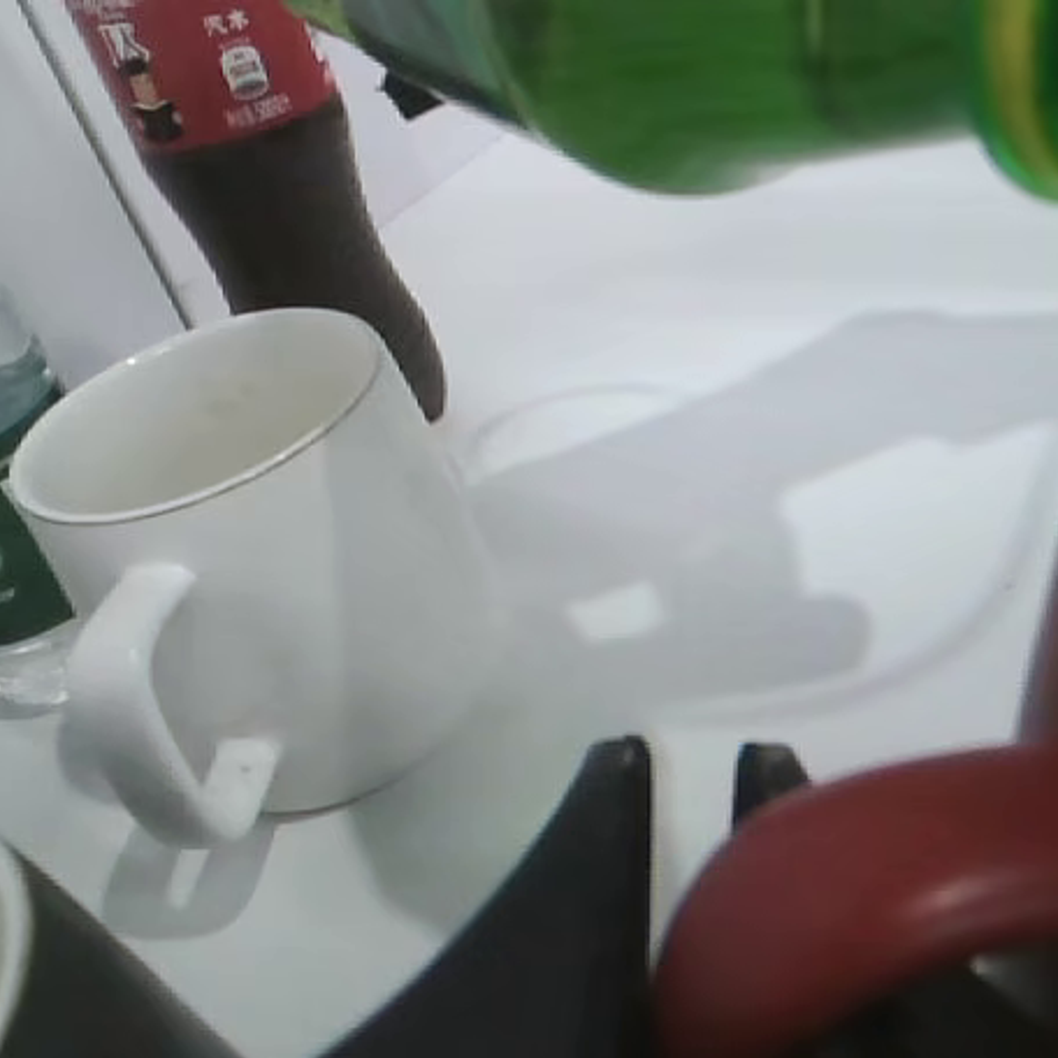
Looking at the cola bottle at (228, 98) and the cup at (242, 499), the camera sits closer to the cup.
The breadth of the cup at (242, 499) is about 3.5 inches.
